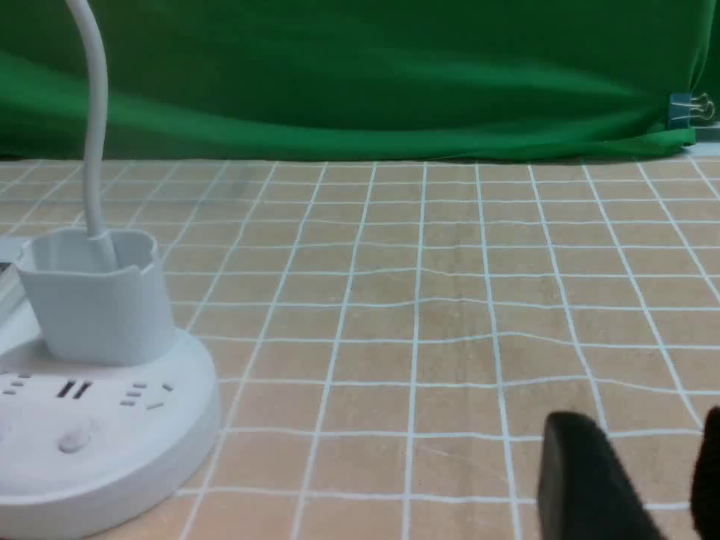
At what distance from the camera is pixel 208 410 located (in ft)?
1.039

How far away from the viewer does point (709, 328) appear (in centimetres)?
39.3

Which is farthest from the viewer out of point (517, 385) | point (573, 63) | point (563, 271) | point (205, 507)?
point (573, 63)

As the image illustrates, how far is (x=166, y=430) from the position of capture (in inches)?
11.67

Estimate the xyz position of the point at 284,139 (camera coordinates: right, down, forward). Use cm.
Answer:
(-6.8, -11.8, 61.6)

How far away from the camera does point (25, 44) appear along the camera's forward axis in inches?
24.85

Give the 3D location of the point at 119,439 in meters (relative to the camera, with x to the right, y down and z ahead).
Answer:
(-0.100, 0.071, 0.287)

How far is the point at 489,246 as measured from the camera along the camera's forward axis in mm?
474

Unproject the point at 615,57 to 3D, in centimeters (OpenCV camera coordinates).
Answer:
(21.3, -17.7, 56.4)

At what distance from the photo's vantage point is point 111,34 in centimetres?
58.9

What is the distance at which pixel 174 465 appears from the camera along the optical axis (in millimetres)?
296

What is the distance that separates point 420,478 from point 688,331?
7.63 inches

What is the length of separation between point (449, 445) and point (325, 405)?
0.066m

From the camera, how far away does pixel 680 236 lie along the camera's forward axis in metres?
0.482

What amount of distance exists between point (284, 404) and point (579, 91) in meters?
0.390

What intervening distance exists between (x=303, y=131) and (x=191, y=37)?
12.1 cm

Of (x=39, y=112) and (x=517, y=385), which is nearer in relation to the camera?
(x=517, y=385)

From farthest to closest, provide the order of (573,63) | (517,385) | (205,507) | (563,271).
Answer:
(573,63), (563,271), (517,385), (205,507)

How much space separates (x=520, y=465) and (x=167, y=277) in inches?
10.30

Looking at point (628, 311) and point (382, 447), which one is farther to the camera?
point (628, 311)

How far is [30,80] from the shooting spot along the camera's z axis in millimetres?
639

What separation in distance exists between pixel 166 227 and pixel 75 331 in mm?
192
